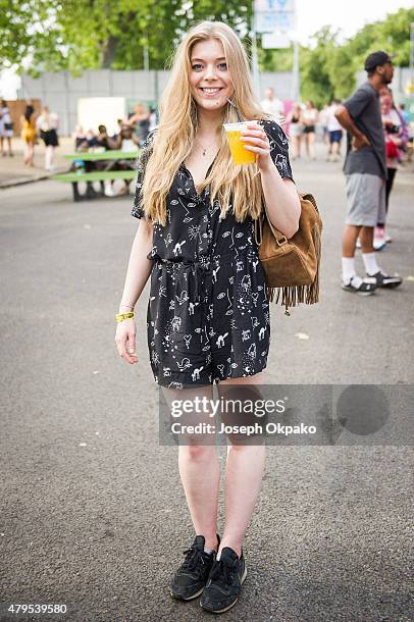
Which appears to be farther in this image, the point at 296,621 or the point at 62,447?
the point at 62,447

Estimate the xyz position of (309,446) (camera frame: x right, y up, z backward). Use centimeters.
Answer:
(53, -70, -415)

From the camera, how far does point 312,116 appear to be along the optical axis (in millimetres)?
28029

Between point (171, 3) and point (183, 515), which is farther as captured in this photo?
point (171, 3)

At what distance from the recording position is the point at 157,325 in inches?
109

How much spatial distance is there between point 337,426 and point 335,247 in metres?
6.00

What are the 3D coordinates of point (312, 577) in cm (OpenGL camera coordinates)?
(39, -98, -296)

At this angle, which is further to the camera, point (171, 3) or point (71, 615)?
point (171, 3)

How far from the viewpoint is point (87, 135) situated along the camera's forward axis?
67.5ft

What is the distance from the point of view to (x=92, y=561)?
3090 mm

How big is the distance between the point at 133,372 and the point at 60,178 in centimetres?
1136

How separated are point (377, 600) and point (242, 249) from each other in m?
1.32

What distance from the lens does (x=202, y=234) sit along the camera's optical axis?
2676 mm

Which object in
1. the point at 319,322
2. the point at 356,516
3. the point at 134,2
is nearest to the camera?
the point at 356,516

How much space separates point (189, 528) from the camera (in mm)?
3322

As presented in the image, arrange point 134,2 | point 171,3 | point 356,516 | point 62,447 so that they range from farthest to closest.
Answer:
point 171,3
point 134,2
point 62,447
point 356,516

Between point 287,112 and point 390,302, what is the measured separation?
31413 millimetres

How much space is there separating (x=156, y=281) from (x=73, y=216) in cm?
1126

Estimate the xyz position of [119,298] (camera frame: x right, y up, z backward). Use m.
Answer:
(-0.82, 0.12, -7.59)

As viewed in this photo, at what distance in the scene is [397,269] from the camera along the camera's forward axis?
864 centimetres

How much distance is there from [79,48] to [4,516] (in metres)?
48.3

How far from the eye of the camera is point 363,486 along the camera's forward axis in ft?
12.0

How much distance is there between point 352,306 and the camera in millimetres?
7109
